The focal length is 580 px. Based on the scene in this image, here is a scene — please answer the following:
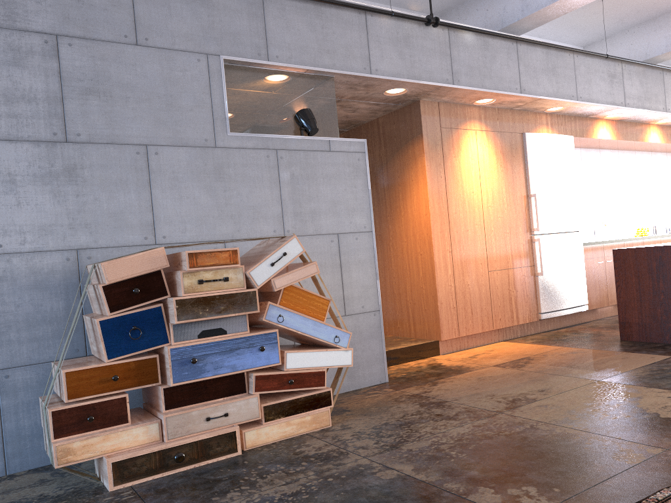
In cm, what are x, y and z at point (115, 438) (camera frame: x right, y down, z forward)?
(-133, 95, 316)

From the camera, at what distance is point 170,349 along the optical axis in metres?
3.33

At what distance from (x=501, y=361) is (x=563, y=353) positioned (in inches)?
25.4

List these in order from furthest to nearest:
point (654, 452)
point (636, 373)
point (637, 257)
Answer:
point (637, 257) > point (636, 373) > point (654, 452)

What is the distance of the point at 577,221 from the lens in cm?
747

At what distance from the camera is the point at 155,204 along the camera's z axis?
405cm

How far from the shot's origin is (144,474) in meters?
3.16

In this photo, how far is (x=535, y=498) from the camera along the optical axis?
251 centimetres

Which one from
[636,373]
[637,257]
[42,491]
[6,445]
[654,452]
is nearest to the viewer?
[654,452]

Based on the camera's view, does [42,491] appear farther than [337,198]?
No

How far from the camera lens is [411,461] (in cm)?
310

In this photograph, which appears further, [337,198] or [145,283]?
[337,198]

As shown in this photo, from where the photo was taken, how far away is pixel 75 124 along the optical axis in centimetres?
379

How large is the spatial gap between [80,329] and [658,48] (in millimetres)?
7845

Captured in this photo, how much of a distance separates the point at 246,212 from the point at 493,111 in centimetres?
361

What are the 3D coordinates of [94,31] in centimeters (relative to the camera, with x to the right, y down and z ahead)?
(-178, -155, 388)

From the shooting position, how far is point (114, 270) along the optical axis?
3.21m

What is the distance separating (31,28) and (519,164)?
17.0 ft

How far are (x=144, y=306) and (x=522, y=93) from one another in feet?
15.3

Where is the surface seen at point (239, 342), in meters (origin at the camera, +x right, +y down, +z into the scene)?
(-0.74, 0.48, 3.57)

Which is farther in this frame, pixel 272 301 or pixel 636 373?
pixel 636 373

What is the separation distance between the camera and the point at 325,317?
4.00m

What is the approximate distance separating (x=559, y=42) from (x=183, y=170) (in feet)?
21.1
